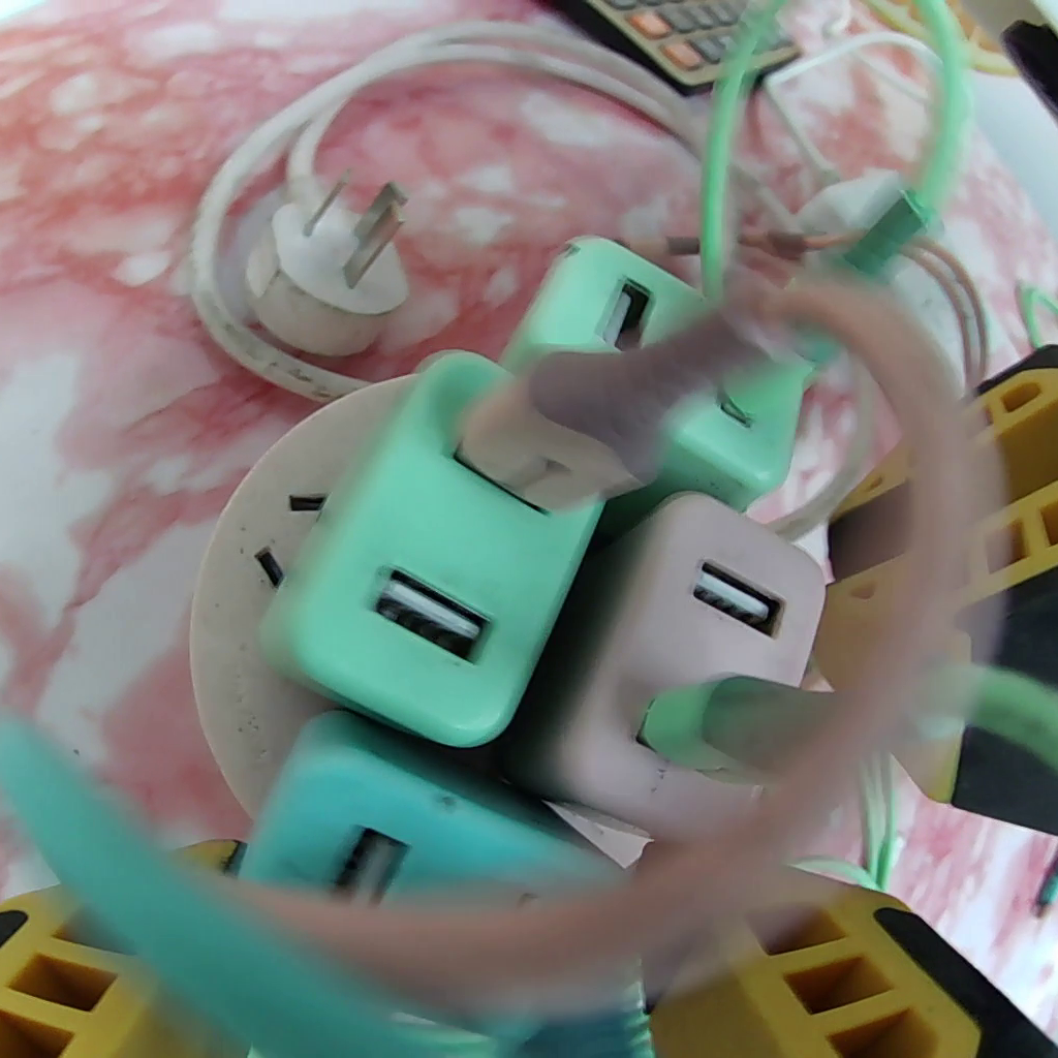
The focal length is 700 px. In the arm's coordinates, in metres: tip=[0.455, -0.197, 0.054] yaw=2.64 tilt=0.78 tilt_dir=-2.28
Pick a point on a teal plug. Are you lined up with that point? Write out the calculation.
Teal plug: at (382, 817)
Where the gripper would land if it went straight down: (408, 853)
Gap right in the picture ≈ -0.008 m
Gap up in the picture ≈ 0.009 m
Picture right, in the arm's axes = (cos(yaw), sin(yaw)) = (cos(2.64), sin(2.64)) = (-0.877, 0.481)
Picture up, in the arm's axes = (-sin(yaw), cos(yaw)) = (-0.481, -0.877)
Move = gap right · picture right + gap up · picture up = -0.008 · (-0.877, 0.481) + 0.009 · (-0.481, -0.877) = (0.003, -0.012) m
Target = tip + move = (0.455, -0.197) + (0.003, -0.012) = (0.458, -0.209) m
Distance to move = √(0.003² + (-0.012)²) = 0.012 m
Lined up (within 0.02 m)? 0.012 < 0.02, so yes
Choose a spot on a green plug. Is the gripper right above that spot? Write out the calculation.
Green plug: at (413, 580)
Where the gripper would land if it went straight down: (408, 853)
Gap right in the picture ≈ -0.005 m
Gap up in the picture ≈ 0.034 m
Picture right, in the arm's axes = (cos(yaw), sin(yaw)) = (cos(2.64), sin(2.64)) = (-0.877, 0.481)
Picture up, in the arm's axes = (-sin(yaw), cos(yaw)) = (-0.481, -0.877)
Move = gap right · picture right + gap up · picture up = -0.005 · (-0.877, 0.481) + 0.034 · (-0.481, -0.877) = (-0.012, -0.032) m
Target = tip + move = (0.455, -0.197) + (-0.012, -0.032) = (0.443, -0.229) m
Distance to move = √((-0.012)² + (-0.032)²) = 0.034 m
Lined up (within 0.02 m)? 0.034 ≥ 0.02, so no
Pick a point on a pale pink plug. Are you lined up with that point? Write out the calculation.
Pale pink plug: at (713, 642)
Where the gripper would land if it went straight down: (408, 853)
Gap right in the picture ≈ 0.029 m
Gap up in the picture ≈ 0.026 m
Picture right, in the arm's axes = (cos(yaw), sin(yaw)) = (cos(2.64), sin(2.64)) = (-0.877, 0.481)
Picture up, in the arm's axes = (-sin(yaw), cos(yaw)) = (-0.481, -0.877)
Move = gap right · picture right + gap up · picture up = 0.029 · (-0.877, 0.481) + 0.026 · (-0.481, -0.877) = (-0.038, -0.009) m
Target = tip + move = (0.455, -0.197) + (-0.038, -0.009) = (0.417, -0.206) m
Distance to move = √((-0.038)² + (-0.009)²) = 0.039 m
Lined up (within 0.02 m)? 0.039 ≥ 0.02, so no
